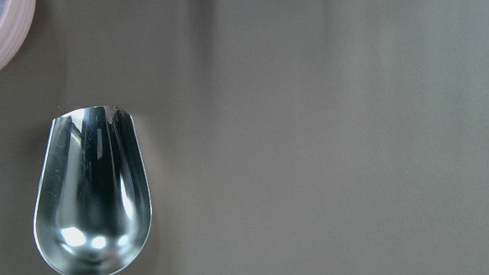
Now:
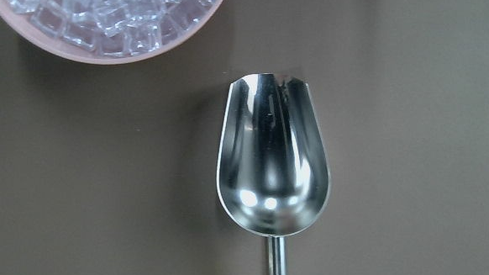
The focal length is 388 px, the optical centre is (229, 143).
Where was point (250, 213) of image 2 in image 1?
[74, 253]
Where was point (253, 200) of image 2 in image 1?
[80, 239]
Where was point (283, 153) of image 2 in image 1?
[111, 188]
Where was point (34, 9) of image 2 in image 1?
out of view
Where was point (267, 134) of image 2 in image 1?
[93, 168]
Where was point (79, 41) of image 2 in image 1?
out of view
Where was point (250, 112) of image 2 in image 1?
[77, 147]
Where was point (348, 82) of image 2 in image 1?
[185, 112]
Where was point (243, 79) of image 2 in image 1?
[71, 113]
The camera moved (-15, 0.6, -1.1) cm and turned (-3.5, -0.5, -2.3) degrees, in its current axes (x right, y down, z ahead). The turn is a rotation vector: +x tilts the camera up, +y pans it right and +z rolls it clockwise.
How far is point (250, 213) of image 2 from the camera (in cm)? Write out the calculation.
Match in image 1: (74, 253)
Lens distortion: small
With the camera's turn undone = (74, 253) rotated by (3.5, 0.5, 2.3) degrees = (76, 221)
Disparity in x = 76 - 250 = -174 px
Pixels from centre = 76 - 229 = -153 px
Depth = (focal length × move right - pixels from centre × move ahead) / disparity = (388 × (-15) - (-153) × (-1.1)) / (-174) = (-5820 - 168.3) / (-174) = -5988.3 / (-174) = 34.4 cm
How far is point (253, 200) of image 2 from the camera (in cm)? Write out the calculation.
Match in image 1: (80, 239)
Lens distortion: small
With the camera's turn undone = (80, 239) rotated by (3.5, 0.5, 2.3) degrees = (83, 208)
Disparity in x = 83 - 253 = -170 px
Pixels from centre = 83 - 229 = -146 px
Depth = (focal length × move right - pixels from centre × move ahead) / disparity = (388 × (-15) - (-146) × (-1.1)) / (-170) = (-5820 - 160.6) / (-170) = -5980.6 / (-170) = 35.2 cm
